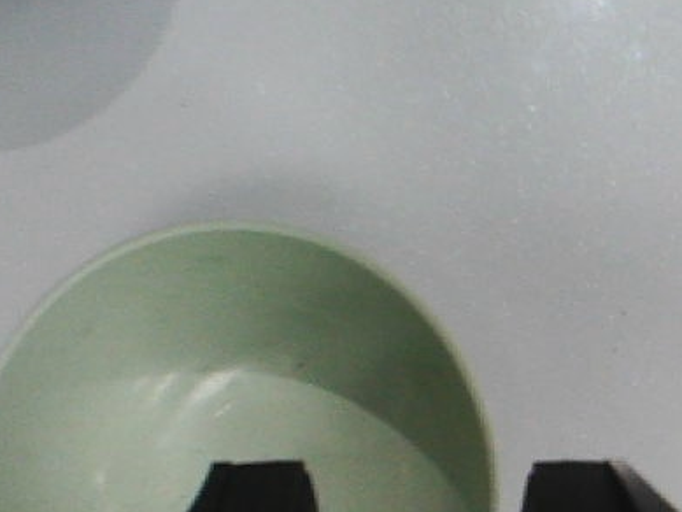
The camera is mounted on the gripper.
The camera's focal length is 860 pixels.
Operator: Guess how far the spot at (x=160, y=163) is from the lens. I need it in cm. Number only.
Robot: 29.7
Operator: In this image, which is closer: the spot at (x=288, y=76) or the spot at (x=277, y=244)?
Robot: spot at (x=277, y=244)
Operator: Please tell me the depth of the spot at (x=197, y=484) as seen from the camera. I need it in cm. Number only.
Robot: 27.3
